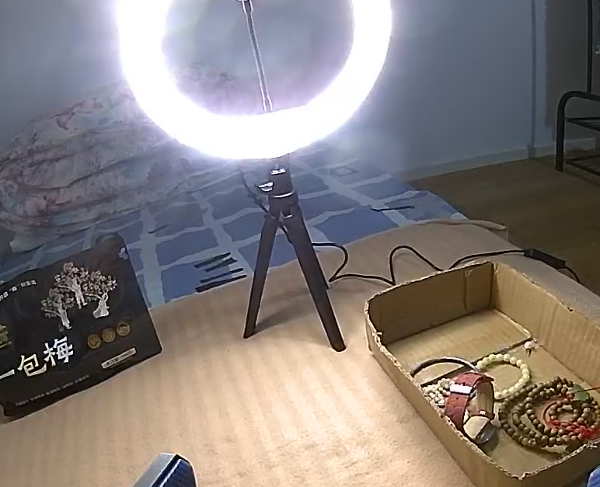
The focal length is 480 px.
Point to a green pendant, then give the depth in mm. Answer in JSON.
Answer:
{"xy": [583, 394], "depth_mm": 353}

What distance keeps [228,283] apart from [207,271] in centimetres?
10.0

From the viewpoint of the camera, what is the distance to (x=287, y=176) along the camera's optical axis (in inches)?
20.12

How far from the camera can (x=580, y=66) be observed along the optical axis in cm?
200.2

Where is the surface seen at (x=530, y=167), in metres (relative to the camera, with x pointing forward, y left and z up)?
(2.001, -1.032, 0.381)

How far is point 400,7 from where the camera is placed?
171.6 centimetres

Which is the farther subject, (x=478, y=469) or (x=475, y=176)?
(x=475, y=176)

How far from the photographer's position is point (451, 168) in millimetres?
2048

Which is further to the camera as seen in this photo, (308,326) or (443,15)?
(443,15)

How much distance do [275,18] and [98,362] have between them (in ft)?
1.402

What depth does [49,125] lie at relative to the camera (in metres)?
1.063

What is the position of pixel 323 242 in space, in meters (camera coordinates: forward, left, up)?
(0.798, -0.039, 0.001)

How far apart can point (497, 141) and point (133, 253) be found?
5.749 feet

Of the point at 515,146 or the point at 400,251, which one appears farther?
the point at 515,146

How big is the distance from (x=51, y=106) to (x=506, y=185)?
5.703 ft

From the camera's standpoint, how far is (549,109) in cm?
206.1

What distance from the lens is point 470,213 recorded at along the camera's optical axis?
1.615 m

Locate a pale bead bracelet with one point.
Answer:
[506,372]

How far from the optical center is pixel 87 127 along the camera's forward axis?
108.6 centimetres

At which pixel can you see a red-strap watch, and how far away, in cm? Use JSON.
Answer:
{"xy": [467, 399], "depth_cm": 33.2}
